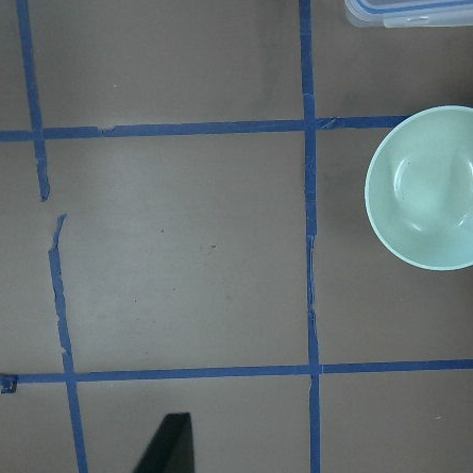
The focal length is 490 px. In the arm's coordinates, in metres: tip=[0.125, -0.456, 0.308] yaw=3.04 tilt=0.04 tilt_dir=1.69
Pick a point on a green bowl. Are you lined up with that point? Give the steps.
Green bowl: pixel (448, 182)
Spot straight below the gripper: (313, 254)
Gap right in the picture ≈ 0.124 m
Gap up in the picture ≈ 0.066 m
Picture right, in the arm's axes = (cos(yaw), sin(yaw)) = (cos(3.04), sin(3.04)) = (-0.995, 0.101)
Picture up, in the arm's axes = (-sin(yaw), cos(yaw)) = (-0.101, -0.995)
Move = gap right × picture right + gap up × picture up = 0.124 × (-0.995, 0.101) + 0.066 × (-0.101, -0.995) = (-0.130, -0.053) m
Target = tip + move = (0.125, -0.456) + (-0.130, -0.053) = (-0.005, -0.509) m
Distance to move = √((-0.130)² + (-0.053)²) = 0.140 m
Lined up (within 0.02 m)? 0.140 ≥ 0.02, so no
